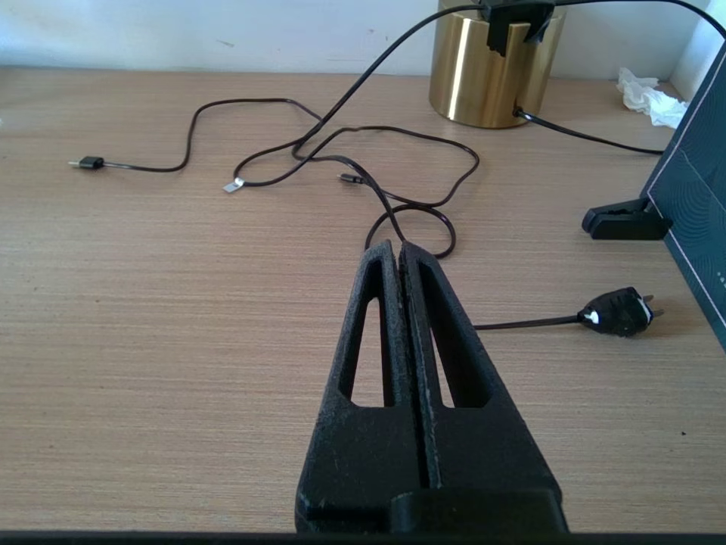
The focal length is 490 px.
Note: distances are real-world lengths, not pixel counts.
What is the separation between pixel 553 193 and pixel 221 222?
28.5cm

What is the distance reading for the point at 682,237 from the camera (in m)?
0.379

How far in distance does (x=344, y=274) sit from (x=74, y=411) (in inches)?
7.54

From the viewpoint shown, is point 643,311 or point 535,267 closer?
point 643,311

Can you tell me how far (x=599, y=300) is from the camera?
0.336 meters

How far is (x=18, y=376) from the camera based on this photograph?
0.985ft

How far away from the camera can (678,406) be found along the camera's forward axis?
30.1cm

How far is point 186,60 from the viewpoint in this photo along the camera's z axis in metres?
0.566

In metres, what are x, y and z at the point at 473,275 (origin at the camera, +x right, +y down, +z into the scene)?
(0.082, 0.002, 0.368)

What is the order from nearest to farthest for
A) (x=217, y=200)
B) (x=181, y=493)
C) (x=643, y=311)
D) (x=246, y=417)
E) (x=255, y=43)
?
(x=181, y=493) < (x=246, y=417) < (x=643, y=311) < (x=217, y=200) < (x=255, y=43)

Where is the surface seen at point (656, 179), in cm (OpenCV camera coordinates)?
(24.2, -7.7, 40.9)

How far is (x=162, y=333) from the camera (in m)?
0.324

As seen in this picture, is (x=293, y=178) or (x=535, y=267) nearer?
(x=535, y=267)

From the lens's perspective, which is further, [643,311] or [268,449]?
[643,311]

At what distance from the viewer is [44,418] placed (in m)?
0.282

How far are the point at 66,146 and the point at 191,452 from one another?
352mm

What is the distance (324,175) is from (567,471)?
30.1cm

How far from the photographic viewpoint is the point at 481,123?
19.49 inches

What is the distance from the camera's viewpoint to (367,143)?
1.578ft

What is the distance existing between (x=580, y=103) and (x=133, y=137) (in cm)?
46.7

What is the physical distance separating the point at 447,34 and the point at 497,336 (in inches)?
11.84

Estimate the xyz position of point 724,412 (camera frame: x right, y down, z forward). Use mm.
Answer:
(218, 85, 299)

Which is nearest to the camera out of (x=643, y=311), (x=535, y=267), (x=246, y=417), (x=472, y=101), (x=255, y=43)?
(x=246, y=417)
